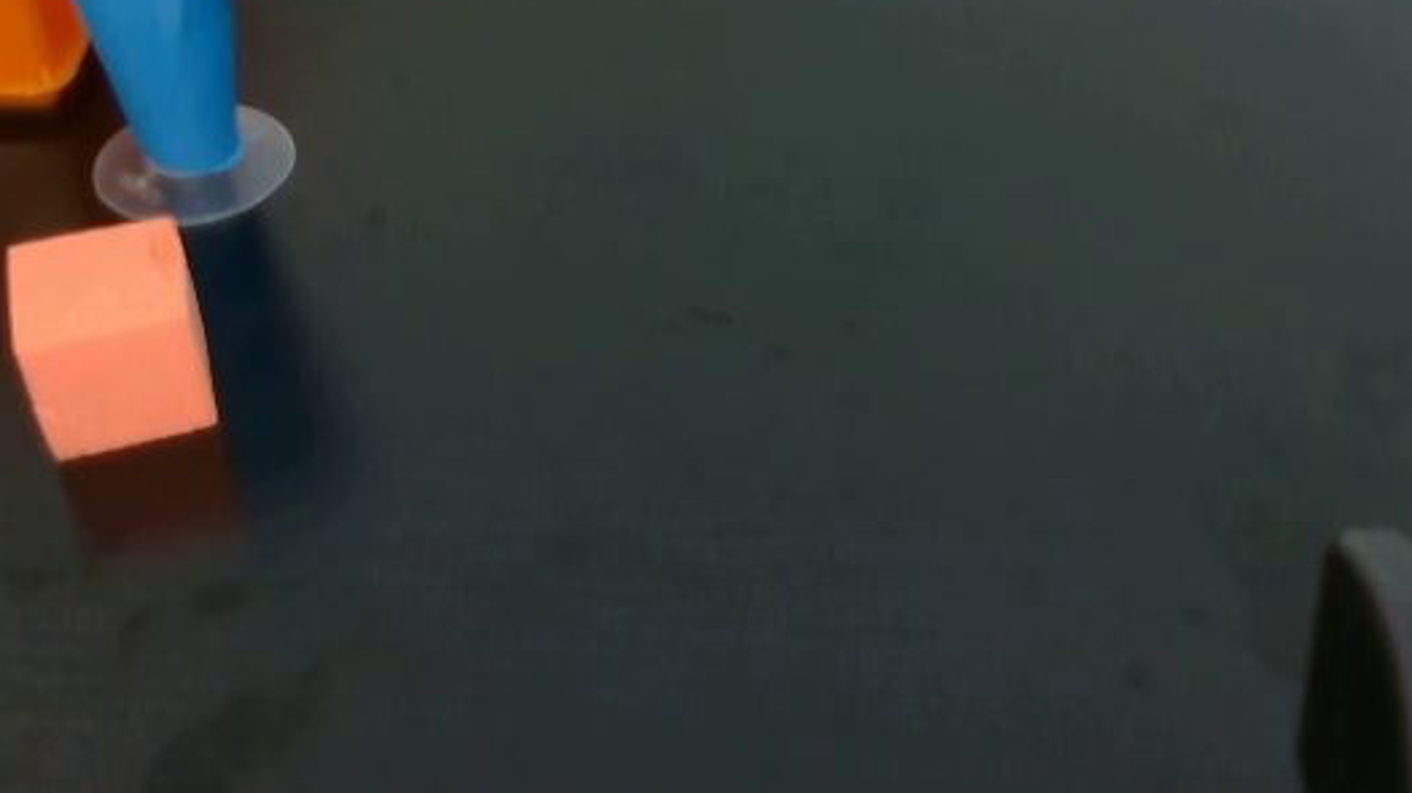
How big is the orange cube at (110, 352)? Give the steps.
Real size ≈ 5.1 cm
Endpoints: (85, 233), (131, 446)
Size in pixels = √((131 - 85)² + (446 - 233)²) = 218 px
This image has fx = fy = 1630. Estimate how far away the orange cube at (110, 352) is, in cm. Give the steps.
Distance from the camera = focal length × real size / size in pixels = 1630 × 5.1 / 218 = 38.1 cm
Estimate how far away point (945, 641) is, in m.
0.354
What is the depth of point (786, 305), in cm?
43.3
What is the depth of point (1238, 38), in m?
0.548
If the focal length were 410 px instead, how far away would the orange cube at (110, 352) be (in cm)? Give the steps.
Distance from the camera = focal length × real size / size in pixels = 410 × 5.1 / 218 = 9.6 cm
